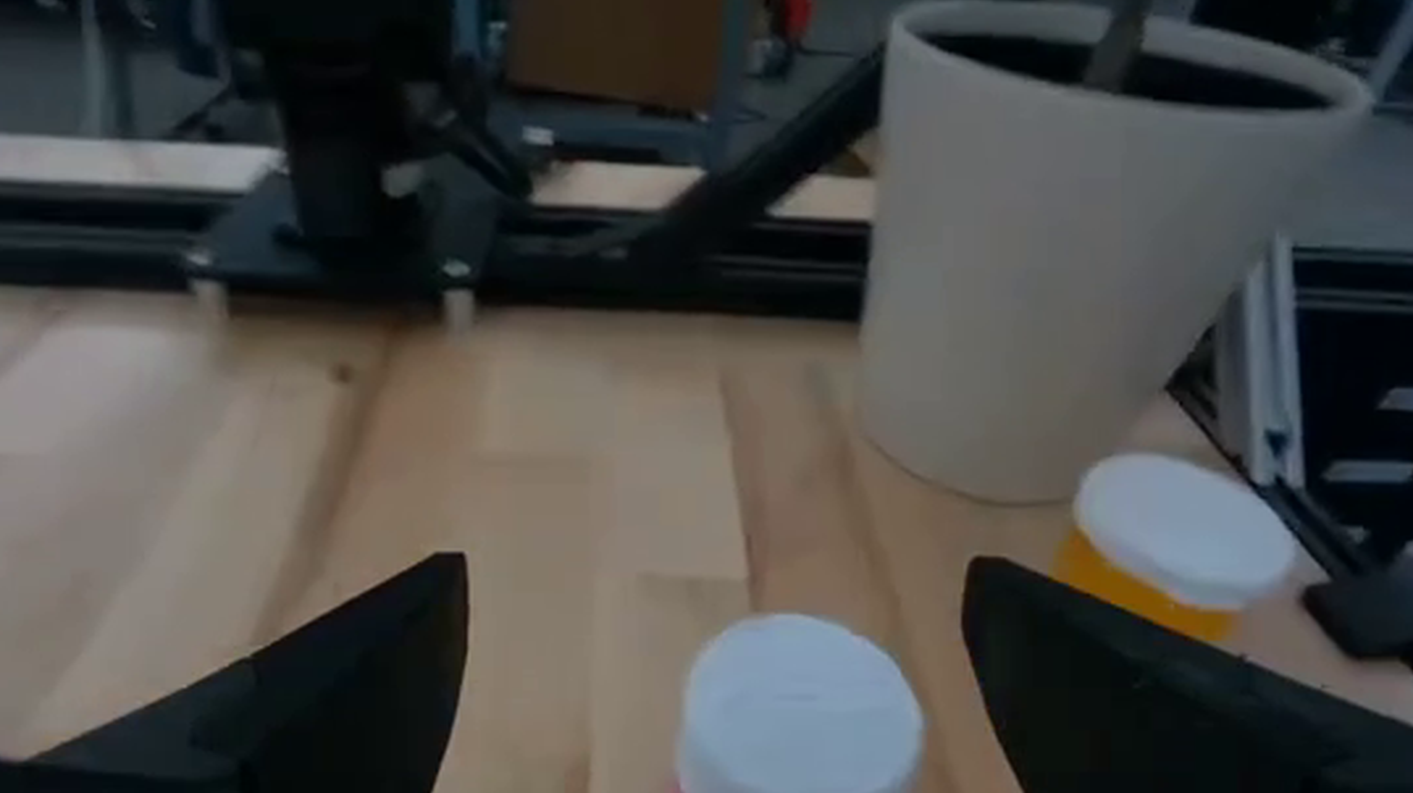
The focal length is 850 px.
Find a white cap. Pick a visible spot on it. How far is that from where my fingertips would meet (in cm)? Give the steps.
Where the fingertips would meet: at (733, 602), depth ≈ 11.0 cm
White cap: at (802, 718), depth ≈ 13.5 cm
Forward = object depth - fingertip depth = 13.5 - 11.0 = 2.5 cm
Right of the fingertips ≈ 1.3 cm
Down from the fingertips ≈ 2.3 cm
Total distance = √(forward² + right² + down²) = √(2.5² + 1.3² + 2.3²) = 3.6 cm
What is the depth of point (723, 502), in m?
0.296
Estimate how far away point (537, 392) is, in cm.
34.4
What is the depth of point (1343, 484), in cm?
44.0
